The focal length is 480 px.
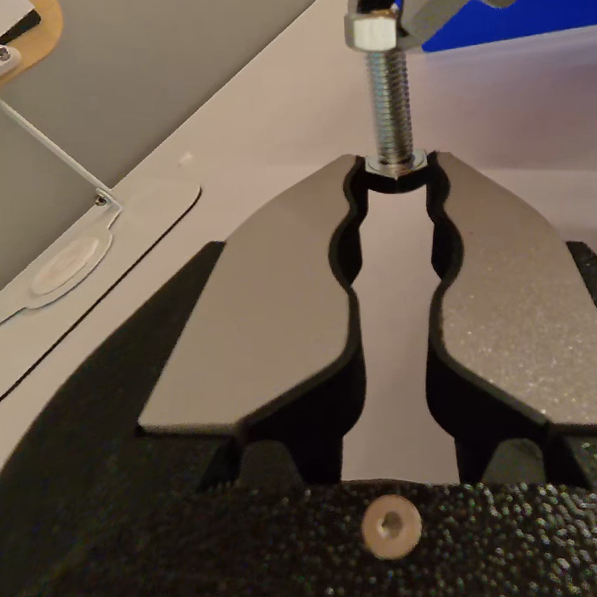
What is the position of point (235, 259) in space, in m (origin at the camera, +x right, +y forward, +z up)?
(-0.011, 0.096, 0.009)

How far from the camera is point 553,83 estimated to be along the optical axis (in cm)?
24.9

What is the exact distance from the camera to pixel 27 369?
385 mm

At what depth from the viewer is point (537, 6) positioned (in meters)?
0.27

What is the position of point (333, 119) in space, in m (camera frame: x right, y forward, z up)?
(0.030, 0.380, 0.151)

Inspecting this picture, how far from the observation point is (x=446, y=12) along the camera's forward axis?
81mm

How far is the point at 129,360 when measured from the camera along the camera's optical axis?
81 millimetres

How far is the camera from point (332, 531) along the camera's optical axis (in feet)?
0.18

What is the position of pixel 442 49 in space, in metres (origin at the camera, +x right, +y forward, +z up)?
(0.119, 0.353, 0.209)

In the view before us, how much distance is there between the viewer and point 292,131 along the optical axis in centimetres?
41.3

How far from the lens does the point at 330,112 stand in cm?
39.4

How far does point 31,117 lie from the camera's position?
0.53 m
